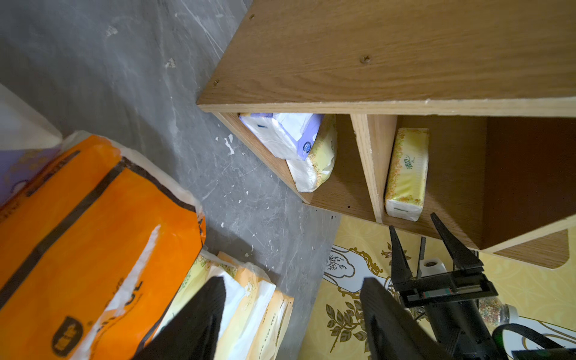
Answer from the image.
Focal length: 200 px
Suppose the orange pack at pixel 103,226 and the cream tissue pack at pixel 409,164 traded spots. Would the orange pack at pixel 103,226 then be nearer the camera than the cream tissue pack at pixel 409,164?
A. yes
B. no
B. no

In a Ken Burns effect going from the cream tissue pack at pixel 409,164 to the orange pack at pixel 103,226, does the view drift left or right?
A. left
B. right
A. left

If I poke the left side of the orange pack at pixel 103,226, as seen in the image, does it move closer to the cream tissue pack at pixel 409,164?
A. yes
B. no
A. yes

